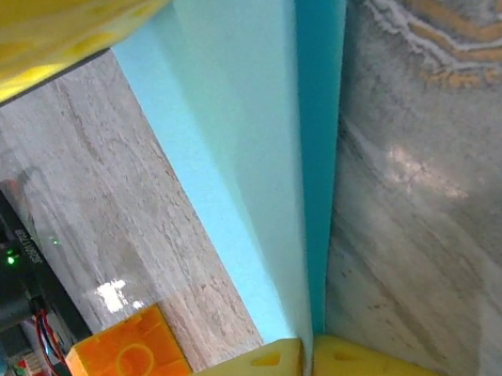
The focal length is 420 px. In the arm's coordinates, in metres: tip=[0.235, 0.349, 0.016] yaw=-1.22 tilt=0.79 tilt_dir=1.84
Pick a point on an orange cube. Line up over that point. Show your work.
Orange cube: at (136, 357)
Spot straight below the gripper: (315, 351)
Gap right in the image ≈ -0.078 m
Gap up in the image ≈ -0.042 m
Image right, in the arm's axes = (cos(yaw), sin(yaw)) = (cos(-1.22), sin(-1.22)) = (0.344, -0.939)
Image up, in the arm's axes = (-sin(yaw), cos(yaw)) = (0.939, 0.344)
Move = gap right × image right + gap up × image up = -0.078 × (0.344, -0.939) + (-0.042) × (0.939, 0.344) = (-0.066, 0.059) m
New position = tip + move = (0.235, 0.349) + (-0.066, 0.059) = (0.169, 0.408) m
Distance to move = √((-0.066)² + 0.059²) = 0.089 m
Lined up already (within 0.02 m)? 0.089 ≥ 0.02, so no
